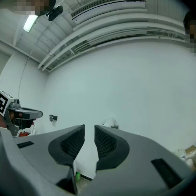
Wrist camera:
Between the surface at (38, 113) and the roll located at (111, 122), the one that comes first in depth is the surface at (38, 113).
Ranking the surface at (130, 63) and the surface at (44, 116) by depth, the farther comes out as the surface at (44, 116).
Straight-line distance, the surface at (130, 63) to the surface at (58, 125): 1.615 m.
